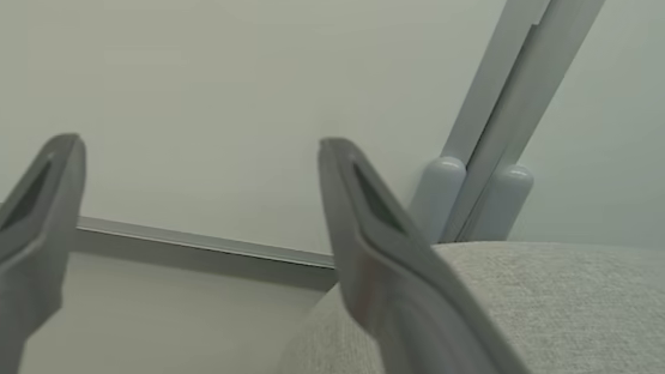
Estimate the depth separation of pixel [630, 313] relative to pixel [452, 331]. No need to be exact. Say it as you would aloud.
Twenty-five centimetres
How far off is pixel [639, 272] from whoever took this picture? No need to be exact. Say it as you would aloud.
Thirty-seven centimetres
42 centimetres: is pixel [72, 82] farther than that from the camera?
Yes
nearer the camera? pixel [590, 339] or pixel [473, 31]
Pixel [590, 339]
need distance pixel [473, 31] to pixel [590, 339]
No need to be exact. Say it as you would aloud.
Thirty-two centimetres
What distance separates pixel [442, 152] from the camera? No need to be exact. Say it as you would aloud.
Sixty-three centimetres
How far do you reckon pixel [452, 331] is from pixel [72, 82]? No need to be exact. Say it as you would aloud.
Fifty-three centimetres
